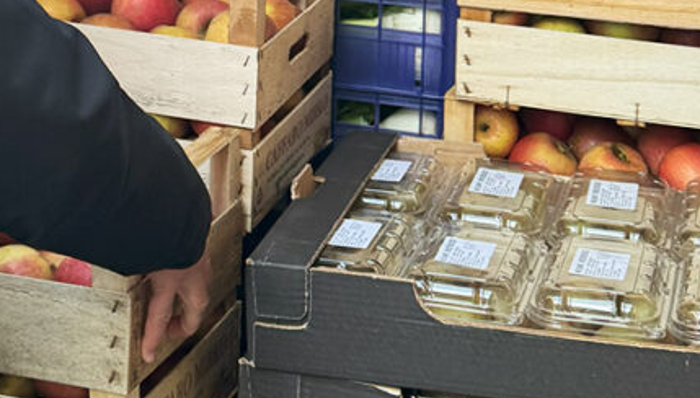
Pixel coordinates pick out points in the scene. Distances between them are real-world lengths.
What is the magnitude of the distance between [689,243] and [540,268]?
24cm

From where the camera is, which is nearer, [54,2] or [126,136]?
[126,136]

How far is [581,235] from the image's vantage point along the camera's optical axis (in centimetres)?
220

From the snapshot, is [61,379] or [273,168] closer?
[61,379]

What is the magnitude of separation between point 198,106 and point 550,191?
22.7 inches

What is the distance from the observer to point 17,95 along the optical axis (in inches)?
53.7

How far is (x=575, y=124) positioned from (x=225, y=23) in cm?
68

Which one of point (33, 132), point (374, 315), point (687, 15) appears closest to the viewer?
point (33, 132)

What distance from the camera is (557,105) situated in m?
2.65

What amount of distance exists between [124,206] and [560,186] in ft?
3.41

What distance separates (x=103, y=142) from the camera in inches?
57.2

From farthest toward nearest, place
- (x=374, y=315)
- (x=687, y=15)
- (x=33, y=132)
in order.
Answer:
(x=687, y=15) > (x=374, y=315) > (x=33, y=132)

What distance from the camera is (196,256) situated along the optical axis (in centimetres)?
177

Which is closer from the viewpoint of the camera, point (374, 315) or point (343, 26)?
point (374, 315)

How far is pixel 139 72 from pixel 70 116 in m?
1.11

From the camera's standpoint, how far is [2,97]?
4.44ft

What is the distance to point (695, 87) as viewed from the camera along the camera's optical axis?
8.45ft

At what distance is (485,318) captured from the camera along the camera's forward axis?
1.97 m

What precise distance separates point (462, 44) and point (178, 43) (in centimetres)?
52

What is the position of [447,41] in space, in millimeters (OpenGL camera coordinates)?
(181, 294, -2892)

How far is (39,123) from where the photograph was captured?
4.55ft

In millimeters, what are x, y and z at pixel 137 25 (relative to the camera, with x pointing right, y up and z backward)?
(-386, 318, -2763)

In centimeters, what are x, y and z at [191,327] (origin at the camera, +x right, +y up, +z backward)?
(-21, -17, -198)
